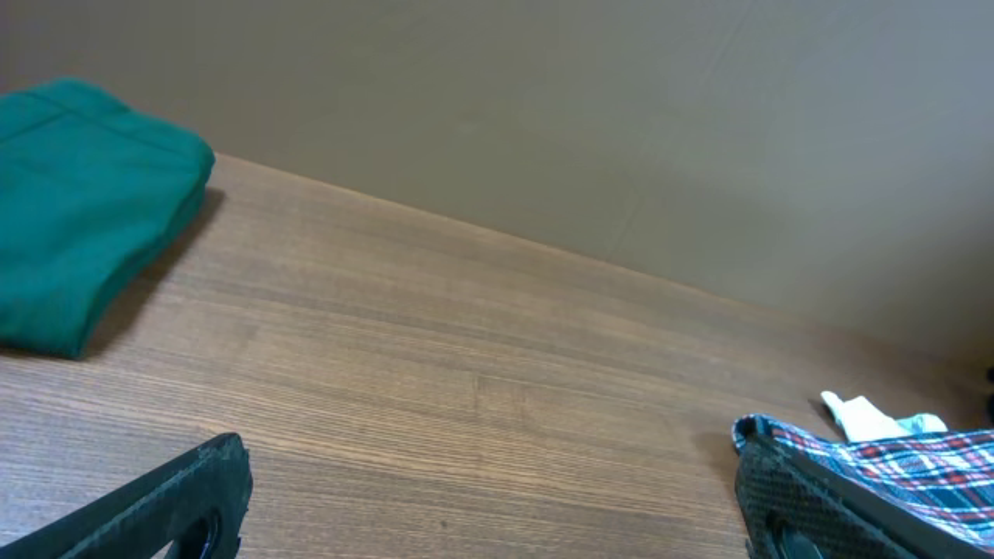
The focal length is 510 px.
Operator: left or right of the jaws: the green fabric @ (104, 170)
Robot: left
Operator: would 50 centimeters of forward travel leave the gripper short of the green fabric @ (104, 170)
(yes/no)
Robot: no
